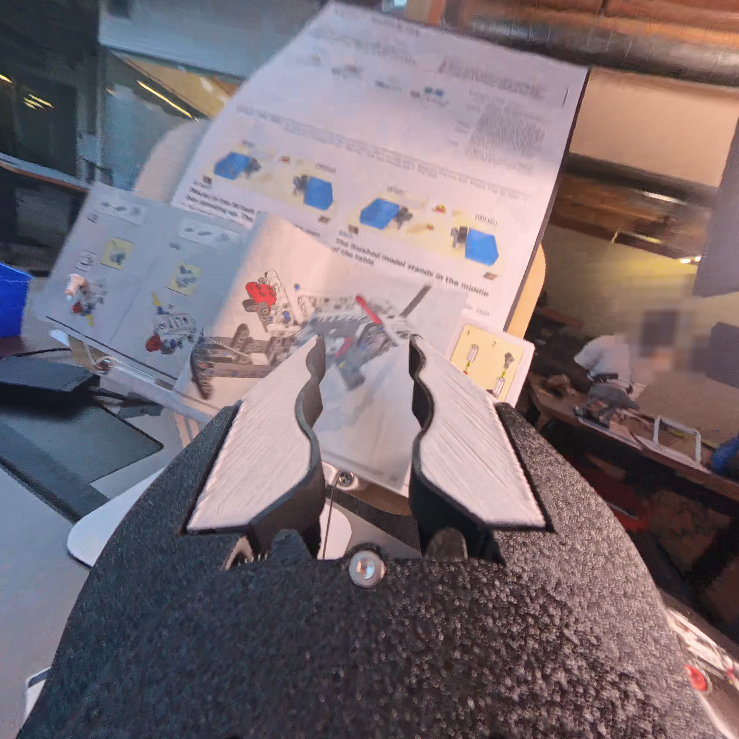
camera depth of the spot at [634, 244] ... 296.3 cm
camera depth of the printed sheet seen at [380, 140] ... 25.2 cm
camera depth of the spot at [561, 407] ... 138.6 cm
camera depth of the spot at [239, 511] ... 6.4 cm
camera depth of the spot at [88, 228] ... 25.9 cm
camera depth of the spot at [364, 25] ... 30.8 cm
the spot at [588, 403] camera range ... 137.9 cm
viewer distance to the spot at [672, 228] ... 296.1 cm
